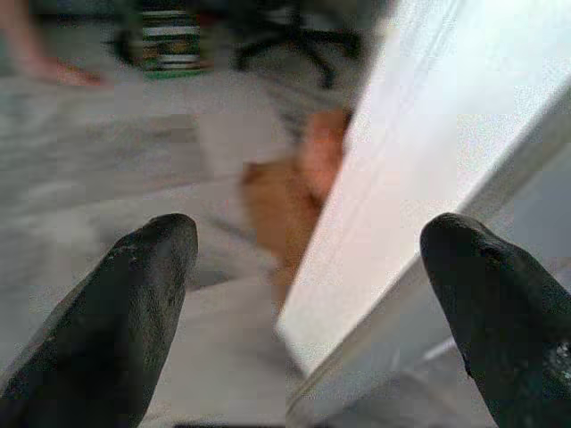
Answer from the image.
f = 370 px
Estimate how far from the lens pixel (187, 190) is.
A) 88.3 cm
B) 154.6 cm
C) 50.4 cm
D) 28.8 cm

A) 88.3 cm

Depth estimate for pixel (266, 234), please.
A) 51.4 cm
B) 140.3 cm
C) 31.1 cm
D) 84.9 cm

D) 84.9 cm

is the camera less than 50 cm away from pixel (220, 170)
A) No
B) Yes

A) No

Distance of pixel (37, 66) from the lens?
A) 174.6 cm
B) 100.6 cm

B) 100.6 cm

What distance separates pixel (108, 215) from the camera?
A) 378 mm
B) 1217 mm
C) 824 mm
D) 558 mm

C) 824 mm

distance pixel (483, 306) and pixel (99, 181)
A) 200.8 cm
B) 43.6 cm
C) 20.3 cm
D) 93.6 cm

D) 93.6 cm

